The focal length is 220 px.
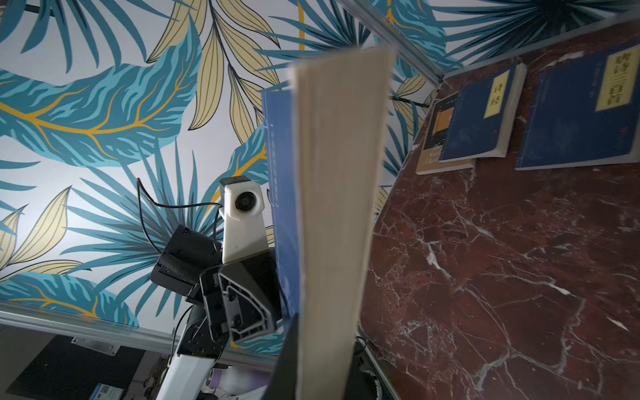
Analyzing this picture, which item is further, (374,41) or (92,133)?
(374,41)

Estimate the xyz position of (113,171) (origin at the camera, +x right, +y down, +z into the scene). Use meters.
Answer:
(-0.473, -0.056, 0.530)

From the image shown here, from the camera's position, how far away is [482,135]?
46.2 cm

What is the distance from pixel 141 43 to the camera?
49.6 centimetres

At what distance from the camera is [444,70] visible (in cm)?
69.2

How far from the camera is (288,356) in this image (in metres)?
0.068

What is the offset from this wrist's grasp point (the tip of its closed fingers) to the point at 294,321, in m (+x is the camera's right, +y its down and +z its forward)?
(-0.007, -0.009, -0.015)

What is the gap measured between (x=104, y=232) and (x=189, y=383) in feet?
1.466

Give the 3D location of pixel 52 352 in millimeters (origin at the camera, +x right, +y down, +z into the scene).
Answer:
(-684, 380, 587)

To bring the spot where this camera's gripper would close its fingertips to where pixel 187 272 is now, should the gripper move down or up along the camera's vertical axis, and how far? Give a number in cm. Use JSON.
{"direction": "down", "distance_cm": 3.4}

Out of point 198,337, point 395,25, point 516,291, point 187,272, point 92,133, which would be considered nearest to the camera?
point 187,272

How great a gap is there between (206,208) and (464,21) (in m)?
0.766

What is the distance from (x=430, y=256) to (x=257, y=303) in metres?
0.443

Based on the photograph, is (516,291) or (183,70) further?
(183,70)

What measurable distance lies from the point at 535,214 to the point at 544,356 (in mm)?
189

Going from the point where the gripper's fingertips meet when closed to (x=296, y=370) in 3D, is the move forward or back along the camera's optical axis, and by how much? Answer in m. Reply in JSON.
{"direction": "back", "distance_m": 0.031}

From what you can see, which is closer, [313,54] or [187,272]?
[187,272]

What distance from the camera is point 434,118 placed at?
626 mm

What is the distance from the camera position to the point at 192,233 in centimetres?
28.6

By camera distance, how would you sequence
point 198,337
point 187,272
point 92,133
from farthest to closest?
point 92,133 → point 198,337 → point 187,272

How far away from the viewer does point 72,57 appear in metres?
0.467

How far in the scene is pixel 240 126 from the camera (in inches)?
23.19

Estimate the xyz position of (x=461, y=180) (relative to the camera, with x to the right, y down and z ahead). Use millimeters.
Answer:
(327, -33, 498)

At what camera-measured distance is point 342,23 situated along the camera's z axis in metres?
0.618

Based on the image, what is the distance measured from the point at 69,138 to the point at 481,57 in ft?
3.303

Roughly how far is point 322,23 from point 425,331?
0.726m

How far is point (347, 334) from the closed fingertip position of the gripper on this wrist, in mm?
35
